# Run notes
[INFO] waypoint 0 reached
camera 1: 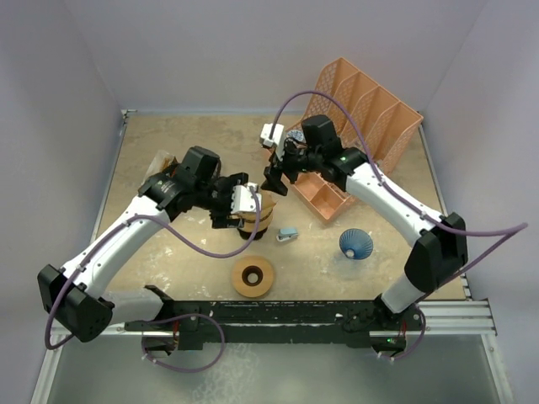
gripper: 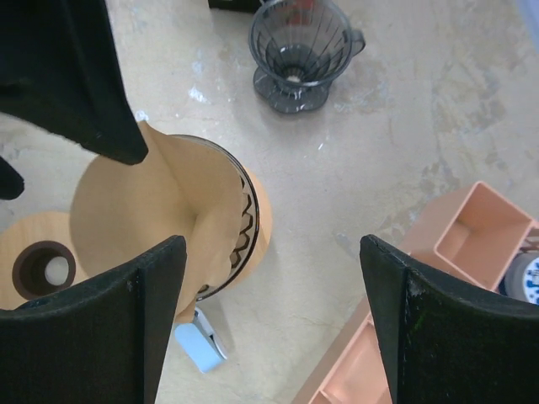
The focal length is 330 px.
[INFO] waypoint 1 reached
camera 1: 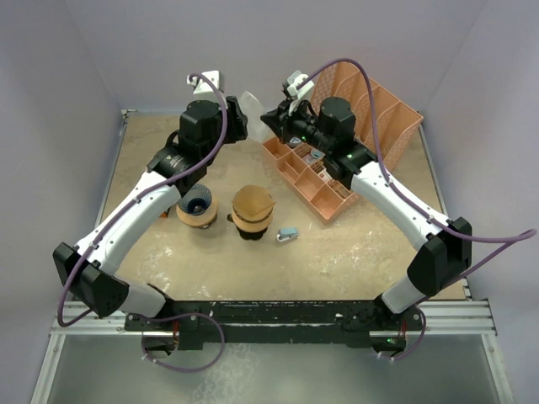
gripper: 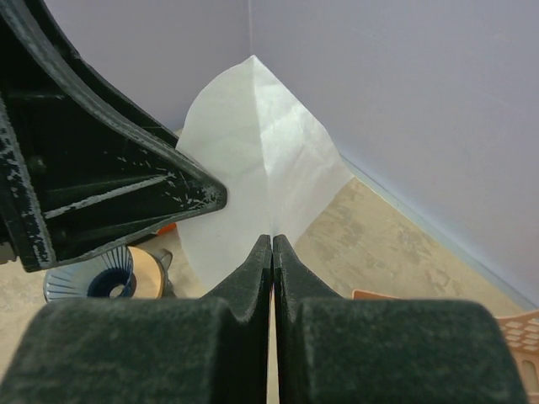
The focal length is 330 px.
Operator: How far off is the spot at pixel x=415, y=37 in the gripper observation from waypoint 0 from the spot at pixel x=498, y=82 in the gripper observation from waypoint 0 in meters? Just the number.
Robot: 0.123
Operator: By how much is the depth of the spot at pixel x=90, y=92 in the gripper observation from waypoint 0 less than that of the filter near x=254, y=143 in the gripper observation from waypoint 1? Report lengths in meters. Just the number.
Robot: 0.030
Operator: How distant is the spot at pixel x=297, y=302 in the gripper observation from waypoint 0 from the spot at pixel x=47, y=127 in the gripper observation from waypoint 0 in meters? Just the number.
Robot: 0.300
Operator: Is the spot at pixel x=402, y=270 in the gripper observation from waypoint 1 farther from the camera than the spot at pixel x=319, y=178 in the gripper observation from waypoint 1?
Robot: Yes.
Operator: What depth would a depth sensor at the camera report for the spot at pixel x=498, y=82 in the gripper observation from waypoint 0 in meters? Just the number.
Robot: 0.428
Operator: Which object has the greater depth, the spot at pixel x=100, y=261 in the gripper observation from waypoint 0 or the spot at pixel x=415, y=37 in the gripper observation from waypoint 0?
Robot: spot at pixel x=415, y=37 in the gripper observation from waypoint 0
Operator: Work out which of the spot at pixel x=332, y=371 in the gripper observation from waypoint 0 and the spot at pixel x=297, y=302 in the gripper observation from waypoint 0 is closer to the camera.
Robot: spot at pixel x=332, y=371 in the gripper observation from waypoint 0
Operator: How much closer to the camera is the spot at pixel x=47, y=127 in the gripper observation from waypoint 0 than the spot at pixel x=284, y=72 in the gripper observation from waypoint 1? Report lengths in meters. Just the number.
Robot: 0.611
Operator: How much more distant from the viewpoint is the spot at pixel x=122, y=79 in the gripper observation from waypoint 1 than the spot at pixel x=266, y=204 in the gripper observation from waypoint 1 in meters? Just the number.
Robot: 0.476
